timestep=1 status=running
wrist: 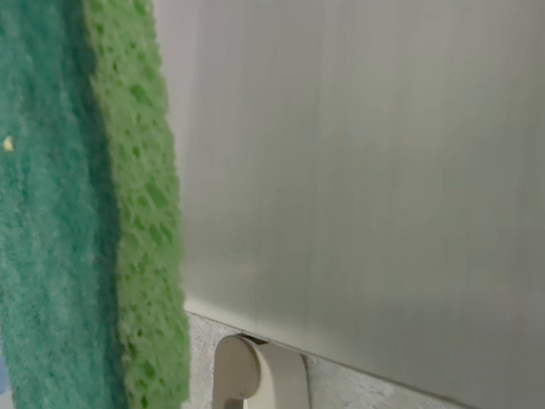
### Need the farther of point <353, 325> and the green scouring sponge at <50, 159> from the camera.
point <353, 325>

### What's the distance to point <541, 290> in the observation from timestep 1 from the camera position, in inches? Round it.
4

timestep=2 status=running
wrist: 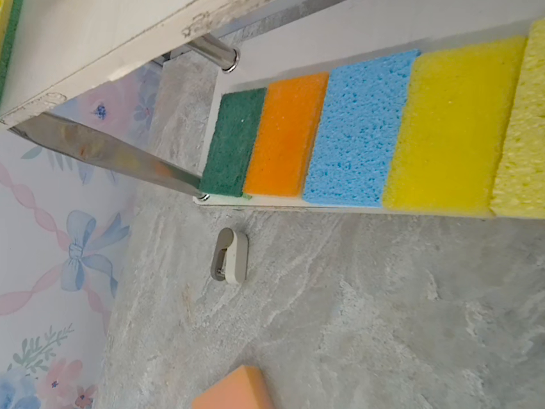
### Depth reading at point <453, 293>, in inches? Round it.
17

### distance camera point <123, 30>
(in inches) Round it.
7

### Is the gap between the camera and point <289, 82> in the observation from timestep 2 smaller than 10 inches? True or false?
false

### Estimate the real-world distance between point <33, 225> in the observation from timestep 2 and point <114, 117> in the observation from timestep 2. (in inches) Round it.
10

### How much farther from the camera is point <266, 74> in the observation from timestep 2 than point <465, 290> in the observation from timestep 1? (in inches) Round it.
17

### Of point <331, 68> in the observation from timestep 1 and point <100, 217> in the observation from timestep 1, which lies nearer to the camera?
point <100, 217> in the observation from timestep 1

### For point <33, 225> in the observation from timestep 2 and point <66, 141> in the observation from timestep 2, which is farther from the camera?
point <33, 225> in the observation from timestep 2

